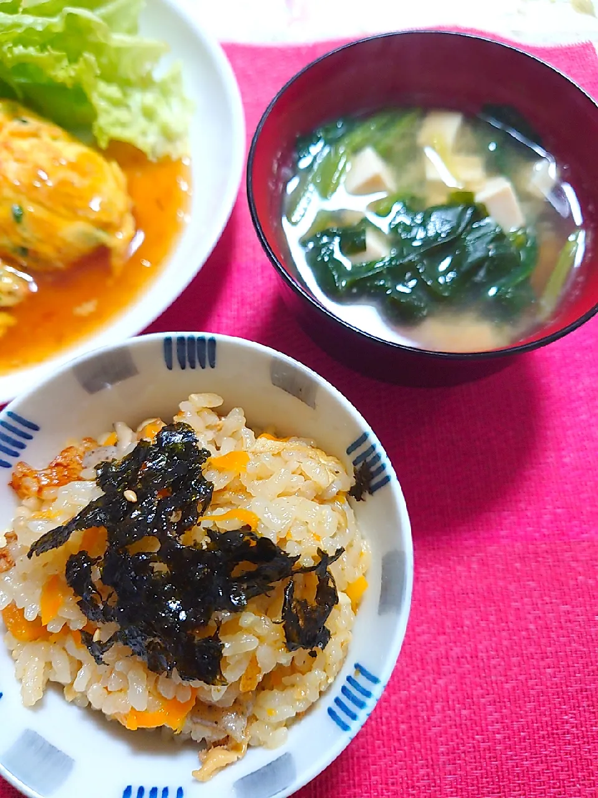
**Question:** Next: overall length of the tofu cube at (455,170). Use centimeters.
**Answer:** 2.1

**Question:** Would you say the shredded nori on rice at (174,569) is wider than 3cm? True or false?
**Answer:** true

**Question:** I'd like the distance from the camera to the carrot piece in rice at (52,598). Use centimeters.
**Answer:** 25.8

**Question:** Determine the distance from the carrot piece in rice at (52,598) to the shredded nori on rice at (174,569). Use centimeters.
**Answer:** 3.5

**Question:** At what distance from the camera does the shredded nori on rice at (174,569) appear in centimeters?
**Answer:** 25.3

